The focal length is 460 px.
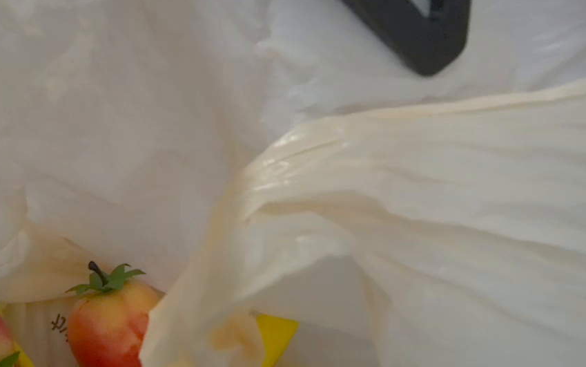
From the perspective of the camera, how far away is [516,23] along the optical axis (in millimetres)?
138

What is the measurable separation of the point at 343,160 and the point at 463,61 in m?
0.047

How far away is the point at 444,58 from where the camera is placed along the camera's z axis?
137 mm

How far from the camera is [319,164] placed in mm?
117

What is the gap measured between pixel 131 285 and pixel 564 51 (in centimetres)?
23.5

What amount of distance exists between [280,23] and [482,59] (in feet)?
0.190

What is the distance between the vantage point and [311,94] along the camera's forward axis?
12.4 centimetres

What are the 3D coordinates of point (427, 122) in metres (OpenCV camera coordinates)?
(0.032, -0.014, 0.127)

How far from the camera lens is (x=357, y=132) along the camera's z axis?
0.399ft

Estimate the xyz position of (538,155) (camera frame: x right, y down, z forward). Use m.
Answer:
(0.058, -0.007, 0.131)

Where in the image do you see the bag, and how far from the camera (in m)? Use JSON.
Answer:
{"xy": [471, 219], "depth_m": 0.131}

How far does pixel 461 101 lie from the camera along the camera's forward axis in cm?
13.0

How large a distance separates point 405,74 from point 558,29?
3.8 cm

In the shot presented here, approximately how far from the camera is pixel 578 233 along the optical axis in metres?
0.135

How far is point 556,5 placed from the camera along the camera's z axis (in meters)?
0.136
